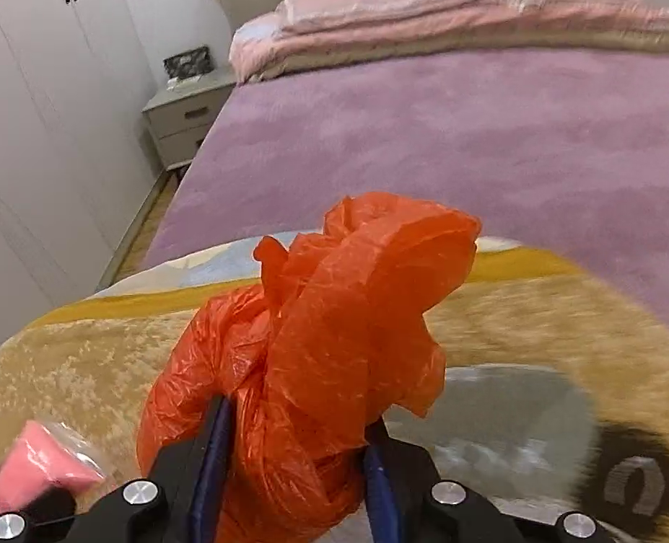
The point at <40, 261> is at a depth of 45.2 inches.
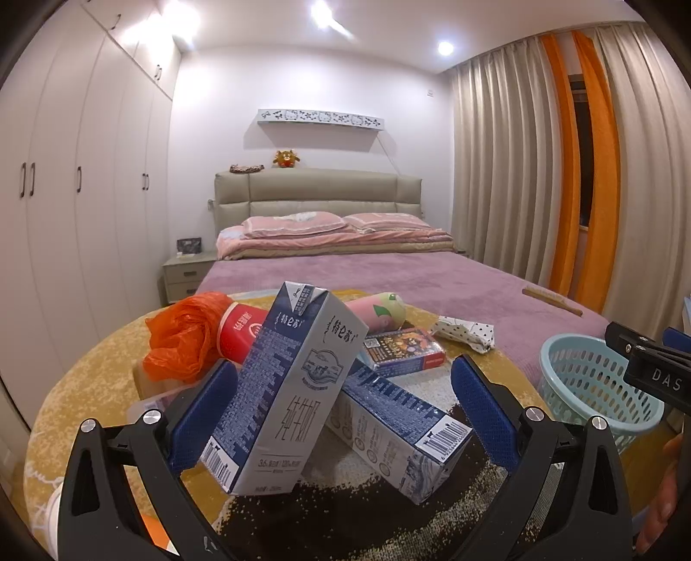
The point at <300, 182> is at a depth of 81.4 inches.
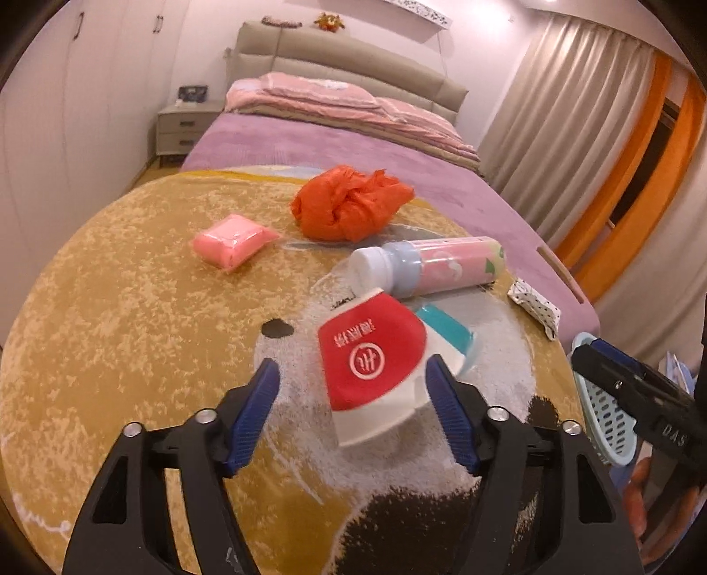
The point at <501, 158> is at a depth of 79.3 inches.
